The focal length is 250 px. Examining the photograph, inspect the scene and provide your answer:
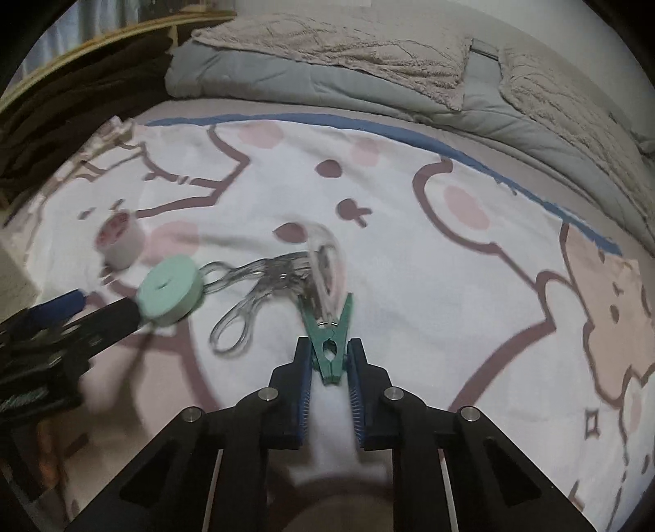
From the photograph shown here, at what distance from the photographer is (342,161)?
21.3 centimetres

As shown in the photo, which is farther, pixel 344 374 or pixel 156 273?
pixel 156 273

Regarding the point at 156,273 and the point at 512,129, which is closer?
the point at 156,273

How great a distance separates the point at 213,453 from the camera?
0.063 meters

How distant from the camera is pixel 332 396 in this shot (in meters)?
0.110

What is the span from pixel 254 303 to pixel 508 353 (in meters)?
0.156

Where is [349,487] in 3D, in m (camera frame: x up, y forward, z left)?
(-0.089, 0.083, -0.009)

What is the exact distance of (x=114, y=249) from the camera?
5.51 inches

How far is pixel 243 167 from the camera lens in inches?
8.56

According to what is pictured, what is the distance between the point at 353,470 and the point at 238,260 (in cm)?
13.7

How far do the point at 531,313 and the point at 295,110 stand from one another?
1.584 ft

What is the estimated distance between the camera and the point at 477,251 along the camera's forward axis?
0.169 meters

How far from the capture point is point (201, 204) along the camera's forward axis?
0.623 feet

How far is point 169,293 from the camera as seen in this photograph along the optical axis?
12.8cm

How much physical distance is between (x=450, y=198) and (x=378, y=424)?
0.194 metres

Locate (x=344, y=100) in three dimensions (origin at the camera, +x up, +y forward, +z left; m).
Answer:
(0.365, 0.415, -0.029)

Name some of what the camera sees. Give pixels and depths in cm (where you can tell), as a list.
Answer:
- green clothespin (330, 340): 12.3 cm
- clear scissors (262, 295)

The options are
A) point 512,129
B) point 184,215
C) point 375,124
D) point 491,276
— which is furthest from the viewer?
point 512,129
